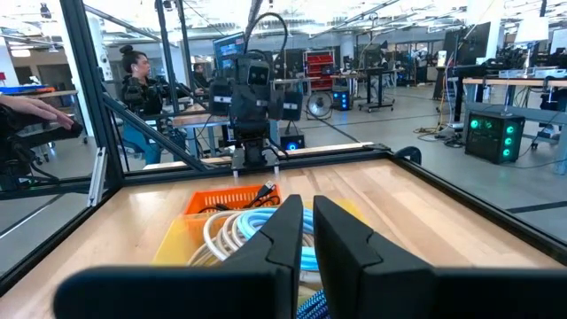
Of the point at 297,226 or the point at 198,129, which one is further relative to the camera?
the point at 198,129

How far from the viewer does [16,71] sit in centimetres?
433.5

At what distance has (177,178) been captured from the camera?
75.4 cm

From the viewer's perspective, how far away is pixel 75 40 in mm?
640

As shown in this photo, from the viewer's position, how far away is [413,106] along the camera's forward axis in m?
5.497

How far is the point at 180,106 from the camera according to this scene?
2315 millimetres

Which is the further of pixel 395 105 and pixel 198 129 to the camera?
pixel 395 105

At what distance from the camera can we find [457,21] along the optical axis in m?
5.012

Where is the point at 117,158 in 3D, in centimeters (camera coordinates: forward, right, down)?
(73.1, -42.0, 0.1)

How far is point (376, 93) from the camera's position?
555.9cm

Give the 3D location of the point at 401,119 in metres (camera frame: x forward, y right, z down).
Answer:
(4.910, 2.053, -0.663)

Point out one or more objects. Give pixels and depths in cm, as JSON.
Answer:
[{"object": "person", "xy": [143, 82], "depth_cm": 209.2}]

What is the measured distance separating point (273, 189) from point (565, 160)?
342.8 centimetres

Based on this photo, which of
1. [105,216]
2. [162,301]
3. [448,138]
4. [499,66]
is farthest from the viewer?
[448,138]

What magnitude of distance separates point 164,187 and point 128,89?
159.5 centimetres

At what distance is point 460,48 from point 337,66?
1915mm

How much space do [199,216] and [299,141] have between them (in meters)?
2.943

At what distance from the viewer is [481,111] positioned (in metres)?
3.297
